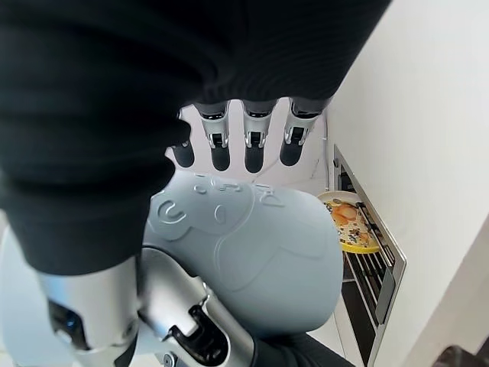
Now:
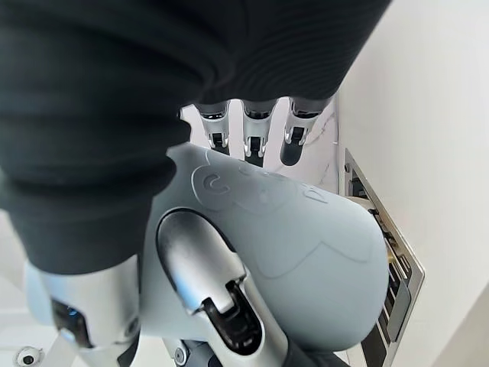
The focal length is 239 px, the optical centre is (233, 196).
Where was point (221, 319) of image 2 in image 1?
moved
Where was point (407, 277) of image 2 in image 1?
[391, 264]
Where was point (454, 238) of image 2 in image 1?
[430, 229]
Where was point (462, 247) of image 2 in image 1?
[437, 238]
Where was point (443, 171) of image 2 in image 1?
[420, 170]
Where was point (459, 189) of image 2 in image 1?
[433, 186]
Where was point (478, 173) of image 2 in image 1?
[449, 173]
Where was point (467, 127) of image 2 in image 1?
[439, 132]
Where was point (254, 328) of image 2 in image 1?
moved
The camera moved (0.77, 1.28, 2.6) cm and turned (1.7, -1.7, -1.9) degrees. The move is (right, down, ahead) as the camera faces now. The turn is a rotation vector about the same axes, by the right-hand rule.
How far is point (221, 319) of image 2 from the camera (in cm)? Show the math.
Same point in image 1: it moved, so can't triangulate
Estimated depth ≈ 8.3 cm
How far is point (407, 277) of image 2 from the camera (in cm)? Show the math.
Same point in image 1: (391, 264)
Lens distortion: small
With the camera's turn undone = (391, 264) rotated by (-1.7, 1.7, 1.9) degrees = (400, 279)
Parallax in x = 400 - 407 = -7 px, too small to triangulate
Estimated depth ≈ 40.8 cm
